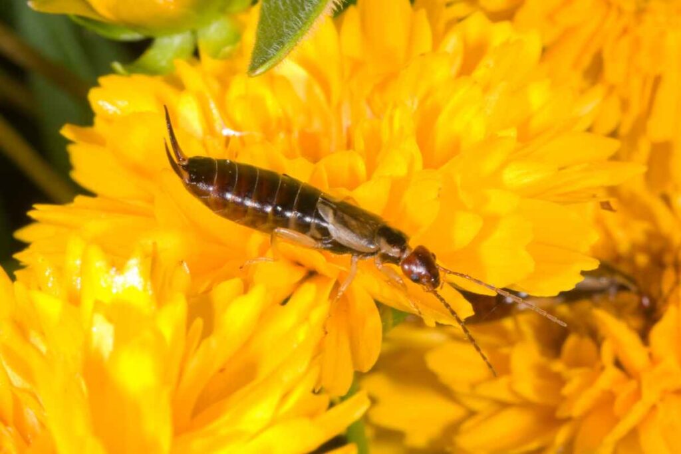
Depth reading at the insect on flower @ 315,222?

about 6.7 cm

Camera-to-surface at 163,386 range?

about 5.7 cm

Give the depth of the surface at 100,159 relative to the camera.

about 7.2 cm

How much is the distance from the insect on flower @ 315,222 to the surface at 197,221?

about 0.6 cm

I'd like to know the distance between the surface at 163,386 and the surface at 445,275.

about 1.6 cm

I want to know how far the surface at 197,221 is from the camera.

about 6.8 cm

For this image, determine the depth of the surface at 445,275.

about 6.7 cm

